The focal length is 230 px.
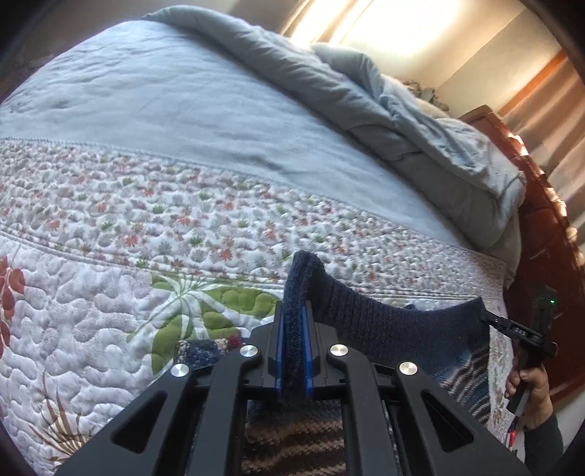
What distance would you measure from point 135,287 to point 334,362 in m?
0.18

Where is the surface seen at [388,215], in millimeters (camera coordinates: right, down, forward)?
(194, -68, 421)

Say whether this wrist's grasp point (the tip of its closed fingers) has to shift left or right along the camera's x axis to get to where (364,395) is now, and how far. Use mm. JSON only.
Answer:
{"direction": "right", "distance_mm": 21}

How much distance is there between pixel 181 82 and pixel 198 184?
32.3 cm

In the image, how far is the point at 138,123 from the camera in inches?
9.76

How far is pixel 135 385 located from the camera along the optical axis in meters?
0.12

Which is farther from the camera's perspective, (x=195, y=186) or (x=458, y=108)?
(x=458, y=108)

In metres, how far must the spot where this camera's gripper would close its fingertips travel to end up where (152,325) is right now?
0.12

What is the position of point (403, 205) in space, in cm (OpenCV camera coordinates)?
(26.4, -10.5, 48.0)

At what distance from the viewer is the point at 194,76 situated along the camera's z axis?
37.1 centimetres

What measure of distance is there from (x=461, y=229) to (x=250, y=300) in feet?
2.38

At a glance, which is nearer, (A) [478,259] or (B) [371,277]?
(B) [371,277]

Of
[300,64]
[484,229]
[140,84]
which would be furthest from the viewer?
[484,229]

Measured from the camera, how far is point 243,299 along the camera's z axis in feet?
0.69

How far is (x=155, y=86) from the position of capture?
11.90 inches

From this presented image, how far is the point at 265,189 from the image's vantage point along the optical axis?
304 millimetres

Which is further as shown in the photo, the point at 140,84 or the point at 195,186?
the point at 140,84

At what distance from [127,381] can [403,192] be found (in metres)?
0.63

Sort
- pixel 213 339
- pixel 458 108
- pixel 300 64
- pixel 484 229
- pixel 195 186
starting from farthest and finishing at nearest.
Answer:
pixel 458 108
pixel 484 229
pixel 300 64
pixel 195 186
pixel 213 339

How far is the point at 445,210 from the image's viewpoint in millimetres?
576

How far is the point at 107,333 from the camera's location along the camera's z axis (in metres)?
0.13

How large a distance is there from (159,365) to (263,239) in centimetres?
17.3

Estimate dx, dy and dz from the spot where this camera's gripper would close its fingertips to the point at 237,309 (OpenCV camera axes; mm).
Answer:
(-51, 22, 69)

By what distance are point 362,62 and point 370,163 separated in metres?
0.45

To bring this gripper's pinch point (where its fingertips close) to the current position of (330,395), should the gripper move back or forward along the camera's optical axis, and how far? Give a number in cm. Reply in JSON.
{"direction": "back", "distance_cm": 6.8}

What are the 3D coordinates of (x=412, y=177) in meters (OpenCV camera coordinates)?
(0.344, -0.206, 0.552)

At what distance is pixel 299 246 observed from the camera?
0.900ft
